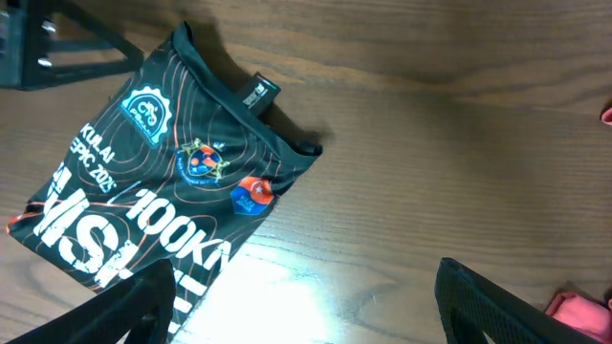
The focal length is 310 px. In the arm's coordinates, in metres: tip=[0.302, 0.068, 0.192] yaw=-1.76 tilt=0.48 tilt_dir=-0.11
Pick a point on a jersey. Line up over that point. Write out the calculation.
Jersey: pixel (177, 171)
Where the gripper would land: (313, 217)
Gap right in the picture ≈ -0.118 m
Gap up in the picture ≈ 0.043 m
Picture right, in the arm's axes = (cos(yaw), sin(yaw)) = (cos(-1.76), sin(-1.76)) = (-0.188, -0.982)
Picture up, in the arm's axes = (-sin(yaw), cos(yaw)) = (0.982, -0.188)
Move = gap right × picture right + gap up × picture up = -0.118 × (-0.188, -0.982) + 0.043 × (0.982, -0.188) = (0.064, 0.108) m
New position = tip + move = (0.302, 0.068) + (0.064, 0.108) = (0.366, 0.176) m
Length of the move = √(0.064² + 0.108²) = 0.126 m
Lined up before moving (within 0.02 m)? 0.126 ≥ 0.02, so no
